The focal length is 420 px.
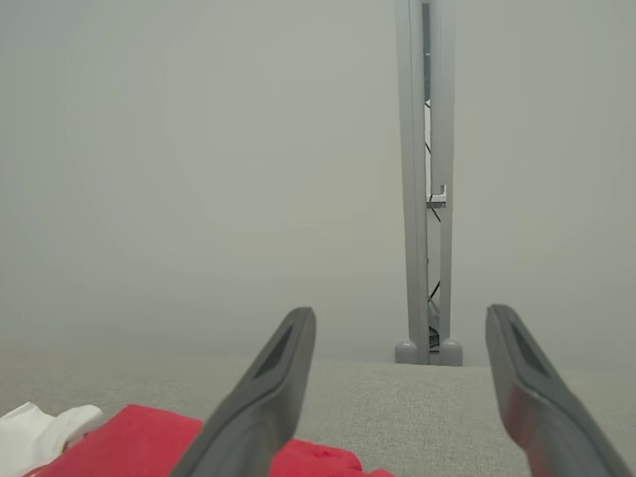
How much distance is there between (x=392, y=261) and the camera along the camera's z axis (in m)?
0.658

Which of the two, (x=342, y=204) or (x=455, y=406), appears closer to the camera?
(x=455, y=406)

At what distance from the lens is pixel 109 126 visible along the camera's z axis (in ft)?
2.362

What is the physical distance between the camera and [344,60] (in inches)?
23.35

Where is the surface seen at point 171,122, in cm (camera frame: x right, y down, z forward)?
(-21.7, -17.5, 69.1)

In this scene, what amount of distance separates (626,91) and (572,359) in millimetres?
402

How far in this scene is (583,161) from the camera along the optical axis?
527 millimetres

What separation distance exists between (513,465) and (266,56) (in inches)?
22.82

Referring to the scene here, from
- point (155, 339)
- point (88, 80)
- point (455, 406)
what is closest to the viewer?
point (455, 406)

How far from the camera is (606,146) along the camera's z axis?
0.512 meters

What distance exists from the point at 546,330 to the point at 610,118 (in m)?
0.325

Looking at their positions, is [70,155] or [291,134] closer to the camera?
[291,134]

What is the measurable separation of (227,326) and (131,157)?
31.4 centimetres

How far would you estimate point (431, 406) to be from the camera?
1.119 ft

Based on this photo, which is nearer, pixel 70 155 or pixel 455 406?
pixel 455 406

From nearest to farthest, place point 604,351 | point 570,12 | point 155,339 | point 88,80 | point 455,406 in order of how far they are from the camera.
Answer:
point 455,406, point 570,12, point 604,351, point 88,80, point 155,339

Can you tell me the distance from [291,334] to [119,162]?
72.1 centimetres

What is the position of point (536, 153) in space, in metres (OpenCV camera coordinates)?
(0.301, -0.118, 0.547)

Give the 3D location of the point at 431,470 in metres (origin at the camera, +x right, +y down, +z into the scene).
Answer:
(0.075, 0.154, 0.269)

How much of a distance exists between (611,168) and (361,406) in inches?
18.13

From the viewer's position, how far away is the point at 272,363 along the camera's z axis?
0.293 feet

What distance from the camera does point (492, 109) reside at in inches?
21.79

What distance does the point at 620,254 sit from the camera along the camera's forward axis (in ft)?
1.772
